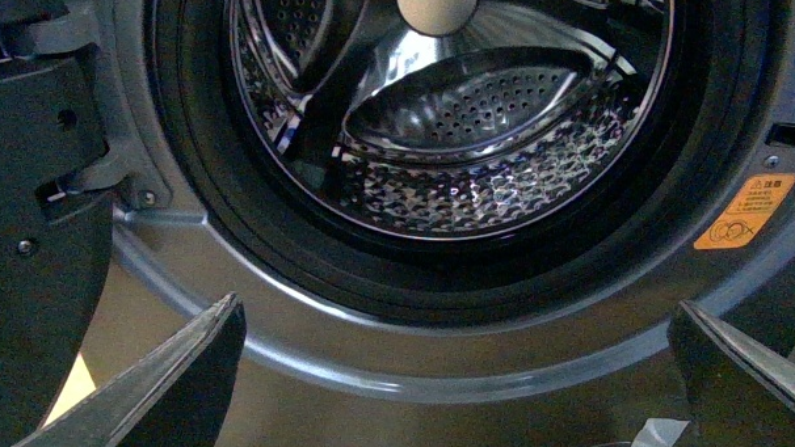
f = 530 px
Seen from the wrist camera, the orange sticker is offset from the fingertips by 23.1 centimeters right.
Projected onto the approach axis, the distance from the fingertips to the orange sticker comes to 22.9 centimeters.
